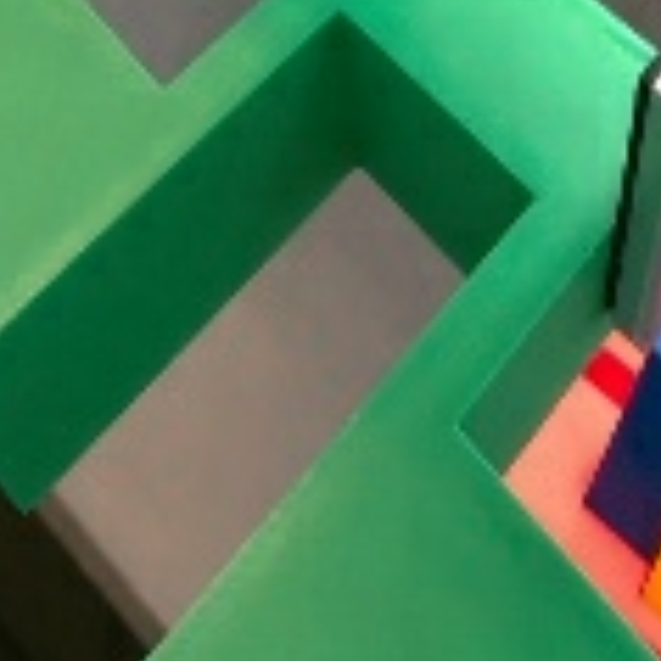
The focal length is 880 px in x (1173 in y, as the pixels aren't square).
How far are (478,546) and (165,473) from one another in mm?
266

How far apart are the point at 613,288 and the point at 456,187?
0.087 ft

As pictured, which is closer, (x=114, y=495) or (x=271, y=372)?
(x=114, y=495)

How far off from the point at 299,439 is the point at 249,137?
0.260 m

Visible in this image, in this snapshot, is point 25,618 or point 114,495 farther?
point 114,495

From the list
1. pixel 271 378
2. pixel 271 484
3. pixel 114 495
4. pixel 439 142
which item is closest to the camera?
pixel 439 142

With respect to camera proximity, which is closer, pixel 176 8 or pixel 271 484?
pixel 271 484

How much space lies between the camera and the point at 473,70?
12.6 cm

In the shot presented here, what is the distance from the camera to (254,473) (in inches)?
14.40

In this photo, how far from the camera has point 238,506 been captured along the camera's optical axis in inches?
13.82

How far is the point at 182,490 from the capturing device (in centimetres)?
34.8

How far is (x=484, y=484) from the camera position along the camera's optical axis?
101 mm

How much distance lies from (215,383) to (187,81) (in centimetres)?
26.9

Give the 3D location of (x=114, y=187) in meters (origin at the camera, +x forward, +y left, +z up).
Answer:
(0.126, 0.030, 0.015)

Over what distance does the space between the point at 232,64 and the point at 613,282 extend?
61 mm

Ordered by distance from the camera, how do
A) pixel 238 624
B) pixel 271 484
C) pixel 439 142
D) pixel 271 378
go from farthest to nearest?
pixel 271 378 > pixel 271 484 > pixel 439 142 > pixel 238 624

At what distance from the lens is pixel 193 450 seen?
0.364 m

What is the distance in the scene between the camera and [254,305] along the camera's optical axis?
0.444 meters

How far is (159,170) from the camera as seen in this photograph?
0.127 metres

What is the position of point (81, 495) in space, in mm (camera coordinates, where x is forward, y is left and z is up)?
(331, 89, -45)

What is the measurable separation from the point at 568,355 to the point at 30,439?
78 millimetres

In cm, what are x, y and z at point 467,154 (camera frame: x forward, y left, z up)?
(12.4, -2.0, 1.9)

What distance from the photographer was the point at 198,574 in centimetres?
32.3
